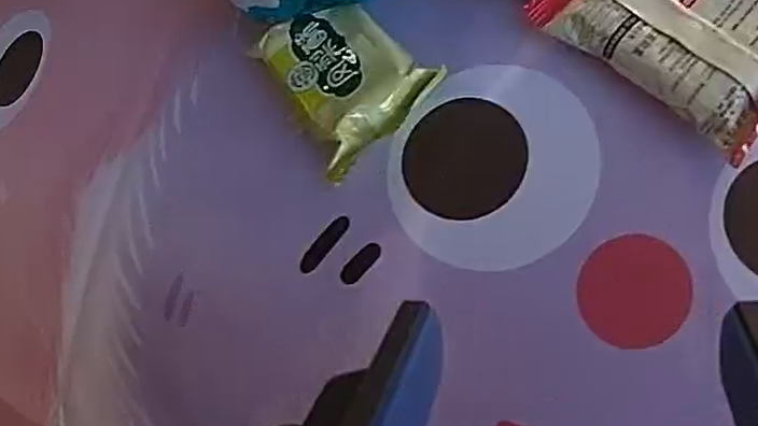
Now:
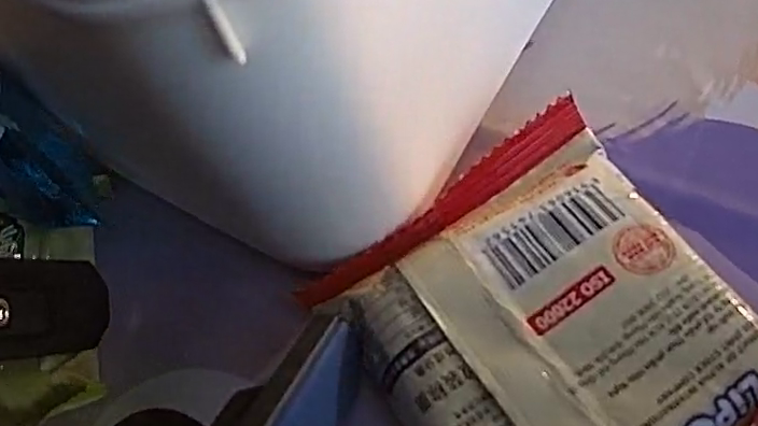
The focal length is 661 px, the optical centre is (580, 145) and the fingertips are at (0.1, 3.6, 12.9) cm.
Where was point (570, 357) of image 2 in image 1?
[707, 15]
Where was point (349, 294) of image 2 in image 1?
[571, 6]
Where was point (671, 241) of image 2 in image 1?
out of view
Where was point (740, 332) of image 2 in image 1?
out of view
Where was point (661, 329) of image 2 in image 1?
out of view
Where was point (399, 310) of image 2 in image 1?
[608, 10]
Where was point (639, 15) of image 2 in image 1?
out of view
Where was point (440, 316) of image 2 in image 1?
[632, 8]
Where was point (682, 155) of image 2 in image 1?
out of view
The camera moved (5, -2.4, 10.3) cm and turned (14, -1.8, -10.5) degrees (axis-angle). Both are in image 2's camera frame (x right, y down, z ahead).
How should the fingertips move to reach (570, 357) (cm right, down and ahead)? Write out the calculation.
Same point in image 1: (707, 15)
Lens distortion: too large to triangulate
Depth by eye ≈ 10.6 cm
Right of the camera = (x - centre x) × depth / focal length = (570 - 580) × 10.6 / 661 = -0.2 cm
Down from the camera = (y - centre y) × depth / focal length = (357 - 145) × 10.6 / 661 = 3.4 cm
Offset = (right, down, depth) - fingertips = (-0.2, 3.4, 10.6) - (0.1, 3.6, 12.9) = (-0.3, -0.2, -2.3) cm
Between the fingers? yes
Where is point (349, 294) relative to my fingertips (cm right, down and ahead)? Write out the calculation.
Same point in image 1: (571, 6)
Lens distortion: large, but it mostly cancels out here
With the camera's turn undone = (571, 6) rotated by (-14, 1.8, 10.5) degrees = (602, 171)
Shift in x = 602 - 349 = 253 px
Pixels from centre = 602 - 580 = 22 px
Depth = (focal length × move right - pixels from centre × move ahead) / shift = (661 × 5 - 22 × 10.3) / 253 = (3305 - 226.6) / 253 = 3078.4 / 253 = 12.2 cm
Right of the camera ≈ -4.5 cm
Down from the camera ≈ 2.9 cm
Offset = (right, down, depth) - fingertips = (-4.5, 2.9, 12.2) - (0.1, 3.6, 12.9) = (-4.6, -0.7, -0.7) cm
Between the fingers? maybe
